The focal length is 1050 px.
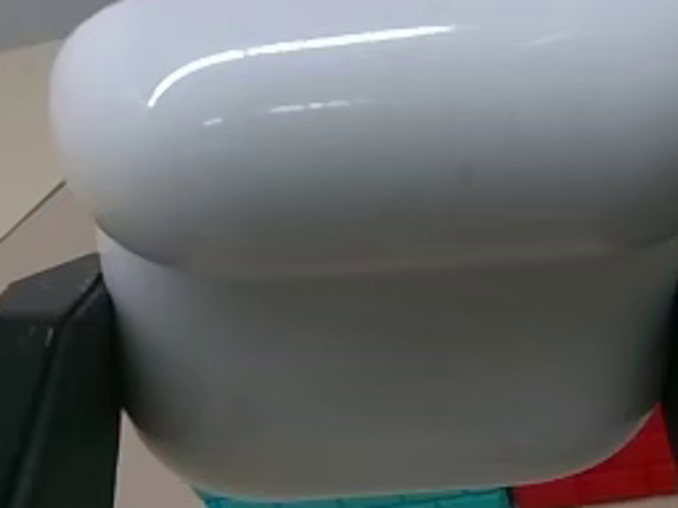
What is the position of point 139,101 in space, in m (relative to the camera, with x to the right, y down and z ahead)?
(-0.014, -0.011, 0.072)

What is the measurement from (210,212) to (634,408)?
0.141 ft

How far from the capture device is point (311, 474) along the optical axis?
0.309 ft

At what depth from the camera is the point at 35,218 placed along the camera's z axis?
448mm

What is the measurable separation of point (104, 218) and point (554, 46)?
3.4 centimetres

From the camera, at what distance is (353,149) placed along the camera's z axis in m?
0.07

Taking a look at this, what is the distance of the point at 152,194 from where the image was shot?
0.07 meters

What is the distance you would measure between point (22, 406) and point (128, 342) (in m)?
0.02

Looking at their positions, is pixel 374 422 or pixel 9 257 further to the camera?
pixel 9 257

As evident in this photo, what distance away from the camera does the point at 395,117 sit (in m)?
0.07

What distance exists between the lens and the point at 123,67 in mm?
73

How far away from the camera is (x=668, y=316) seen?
90 mm

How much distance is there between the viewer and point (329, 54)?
0.07m

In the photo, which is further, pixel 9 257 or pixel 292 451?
pixel 9 257

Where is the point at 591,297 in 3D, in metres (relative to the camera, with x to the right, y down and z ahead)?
(0.020, 0.004, 0.085)

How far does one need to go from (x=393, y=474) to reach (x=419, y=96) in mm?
38

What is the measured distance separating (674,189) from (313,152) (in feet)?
0.08

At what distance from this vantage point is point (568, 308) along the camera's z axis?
86 mm

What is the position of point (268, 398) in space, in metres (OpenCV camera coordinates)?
(-0.006, 0.012, 0.089)

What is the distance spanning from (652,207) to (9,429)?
1.84 inches
